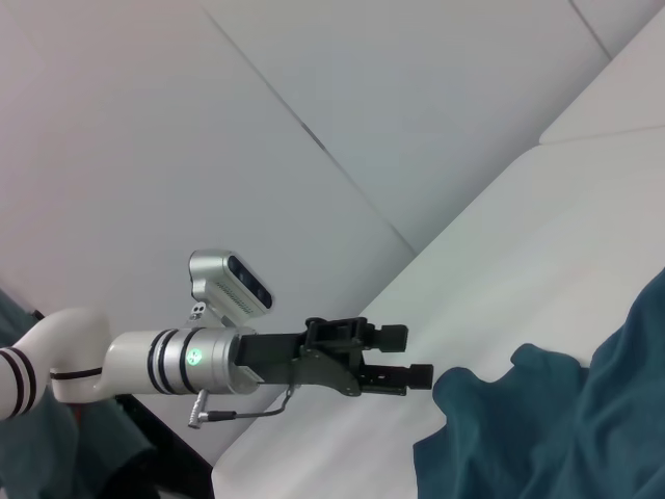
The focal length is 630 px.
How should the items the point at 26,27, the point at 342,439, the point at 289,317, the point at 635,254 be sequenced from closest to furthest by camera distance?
the point at 635,254 < the point at 342,439 < the point at 26,27 < the point at 289,317

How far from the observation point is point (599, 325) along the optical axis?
459mm

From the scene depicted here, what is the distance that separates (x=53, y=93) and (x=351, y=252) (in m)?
0.416

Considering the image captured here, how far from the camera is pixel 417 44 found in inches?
33.01

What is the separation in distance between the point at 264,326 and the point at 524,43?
0.525 meters

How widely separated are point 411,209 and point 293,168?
0.580ft

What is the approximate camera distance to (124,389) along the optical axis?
54.7cm

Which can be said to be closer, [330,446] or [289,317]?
[330,446]

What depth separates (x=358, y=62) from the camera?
828 mm

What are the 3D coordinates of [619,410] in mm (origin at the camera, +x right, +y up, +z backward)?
(156, -88, -354)

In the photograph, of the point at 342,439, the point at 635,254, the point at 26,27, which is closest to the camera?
the point at 635,254

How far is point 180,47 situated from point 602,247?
1.762ft

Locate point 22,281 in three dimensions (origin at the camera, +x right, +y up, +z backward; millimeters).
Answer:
(-379, -34, -762)

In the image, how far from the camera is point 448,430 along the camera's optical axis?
1.534 ft

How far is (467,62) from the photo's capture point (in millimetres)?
858

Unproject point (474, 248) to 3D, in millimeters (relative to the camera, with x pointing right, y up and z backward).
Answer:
(155, 4, -721)

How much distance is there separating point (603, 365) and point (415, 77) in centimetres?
55.6

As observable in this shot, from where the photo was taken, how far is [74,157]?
0.759 m

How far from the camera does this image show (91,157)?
76.4 cm

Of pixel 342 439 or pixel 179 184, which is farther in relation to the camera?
pixel 179 184

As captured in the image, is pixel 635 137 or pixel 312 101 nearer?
pixel 635 137

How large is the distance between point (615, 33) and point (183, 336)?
2.440 feet

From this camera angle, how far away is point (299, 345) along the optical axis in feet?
1.621
